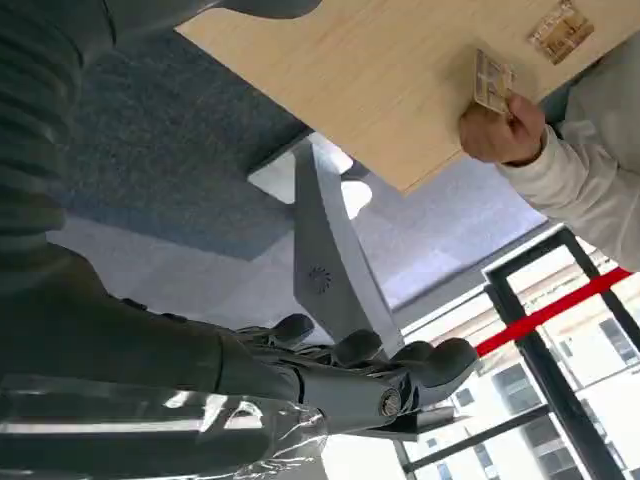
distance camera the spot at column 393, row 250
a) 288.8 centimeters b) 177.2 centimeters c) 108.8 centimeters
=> a
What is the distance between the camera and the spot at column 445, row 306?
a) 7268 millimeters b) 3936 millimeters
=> b
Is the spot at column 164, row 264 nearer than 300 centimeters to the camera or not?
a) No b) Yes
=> b
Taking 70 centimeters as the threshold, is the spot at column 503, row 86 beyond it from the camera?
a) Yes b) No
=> b
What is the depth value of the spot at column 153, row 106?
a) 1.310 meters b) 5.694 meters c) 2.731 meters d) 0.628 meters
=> a
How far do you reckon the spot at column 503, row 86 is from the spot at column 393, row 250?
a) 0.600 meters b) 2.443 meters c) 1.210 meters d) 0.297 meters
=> b
